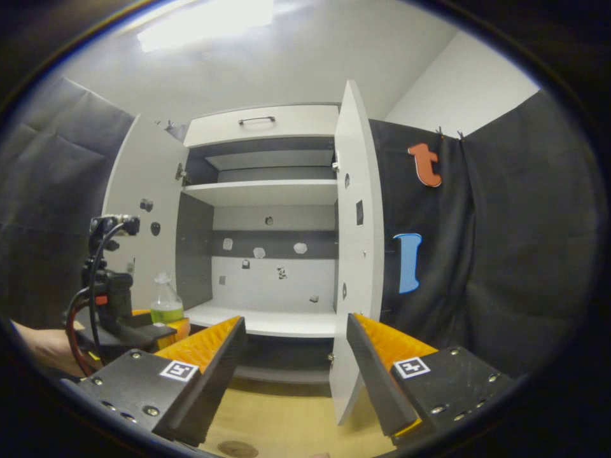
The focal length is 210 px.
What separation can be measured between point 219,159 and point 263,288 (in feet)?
1.953

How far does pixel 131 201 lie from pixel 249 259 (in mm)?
530

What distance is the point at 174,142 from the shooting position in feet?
1.468

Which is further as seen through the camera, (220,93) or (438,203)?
(220,93)

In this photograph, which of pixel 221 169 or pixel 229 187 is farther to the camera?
pixel 221 169

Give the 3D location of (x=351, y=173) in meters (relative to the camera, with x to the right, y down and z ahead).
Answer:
(0.085, -0.114, 0.353)

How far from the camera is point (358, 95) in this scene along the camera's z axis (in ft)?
0.921

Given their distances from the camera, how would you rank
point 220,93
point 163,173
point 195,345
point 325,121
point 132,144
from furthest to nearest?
1. point 220,93
2. point 325,121
3. point 163,173
4. point 132,144
5. point 195,345

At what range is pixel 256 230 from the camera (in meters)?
0.789

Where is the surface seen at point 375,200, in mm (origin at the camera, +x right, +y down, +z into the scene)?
(89, -41, 246)

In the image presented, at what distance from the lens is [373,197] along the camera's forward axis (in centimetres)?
24.6

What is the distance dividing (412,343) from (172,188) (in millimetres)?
620

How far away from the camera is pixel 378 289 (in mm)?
235

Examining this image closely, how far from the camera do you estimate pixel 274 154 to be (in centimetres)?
67.5

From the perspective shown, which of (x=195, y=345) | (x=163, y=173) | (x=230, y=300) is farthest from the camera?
(x=230, y=300)

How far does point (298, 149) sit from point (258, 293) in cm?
63.3

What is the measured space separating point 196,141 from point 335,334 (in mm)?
777

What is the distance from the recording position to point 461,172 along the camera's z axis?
847 mm

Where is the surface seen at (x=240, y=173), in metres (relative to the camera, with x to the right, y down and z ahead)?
(-0.277, -0.273, 0.813)

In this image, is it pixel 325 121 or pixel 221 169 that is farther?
pixel 221 169

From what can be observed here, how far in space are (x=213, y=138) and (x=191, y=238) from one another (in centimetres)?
38.2

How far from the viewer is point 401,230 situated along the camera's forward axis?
85.4 centimetres

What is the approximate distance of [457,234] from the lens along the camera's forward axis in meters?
0.826
